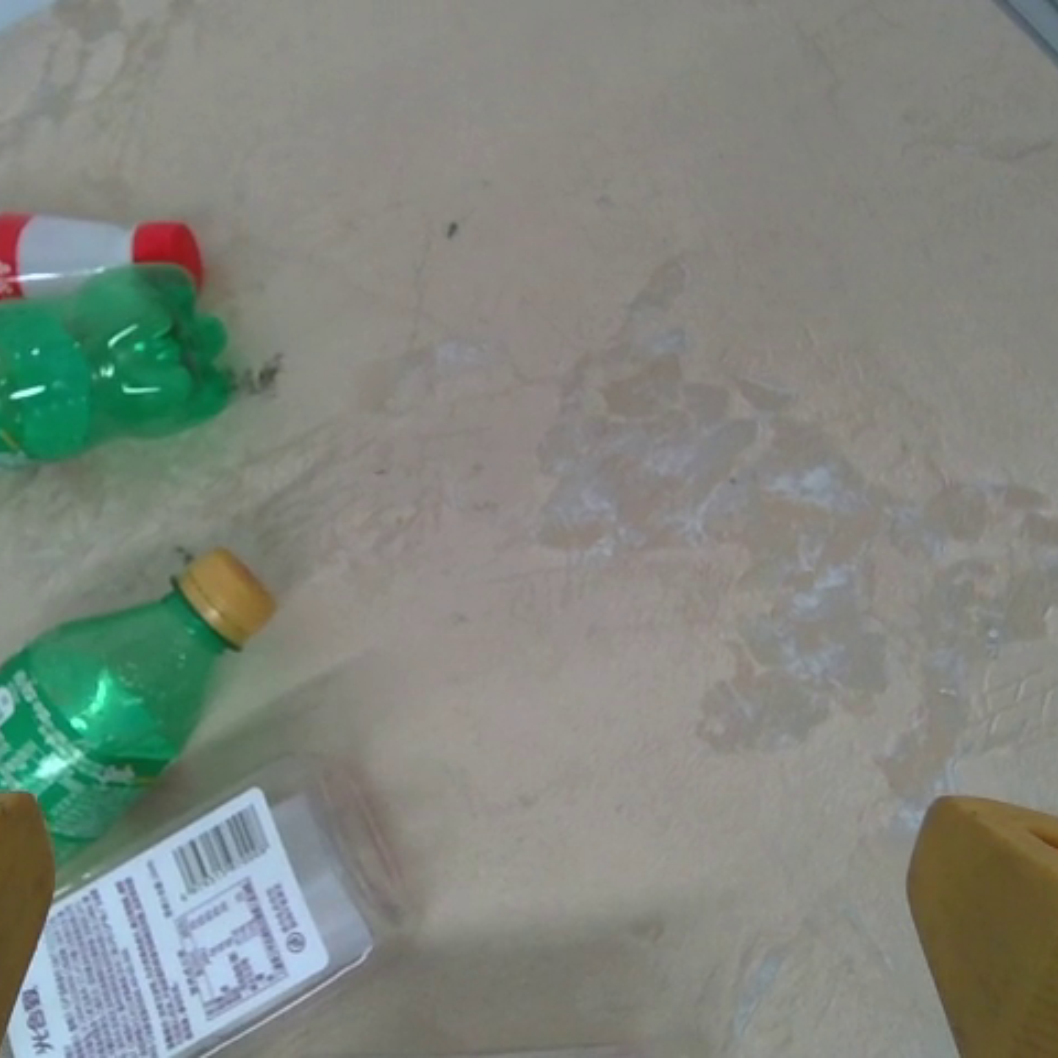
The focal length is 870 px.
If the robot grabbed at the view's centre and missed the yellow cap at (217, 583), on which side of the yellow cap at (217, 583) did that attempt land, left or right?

Right.

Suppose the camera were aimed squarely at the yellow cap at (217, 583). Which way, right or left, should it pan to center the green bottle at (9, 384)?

Left.

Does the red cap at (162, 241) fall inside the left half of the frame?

Yes.

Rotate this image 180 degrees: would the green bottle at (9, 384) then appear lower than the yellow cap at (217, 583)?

Yes.

